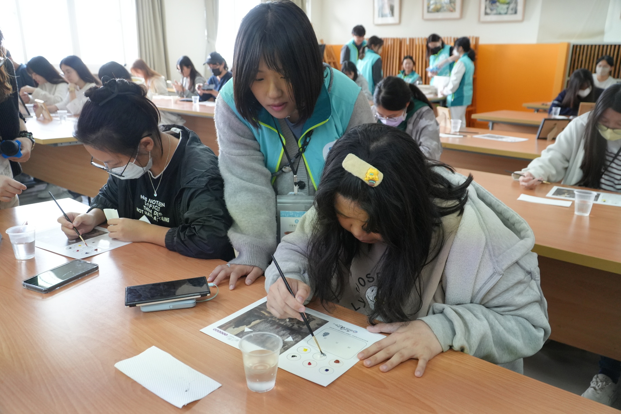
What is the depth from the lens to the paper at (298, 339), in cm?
92.0
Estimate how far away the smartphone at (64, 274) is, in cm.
115.1
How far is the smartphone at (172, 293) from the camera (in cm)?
99.2
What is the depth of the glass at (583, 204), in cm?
163.8
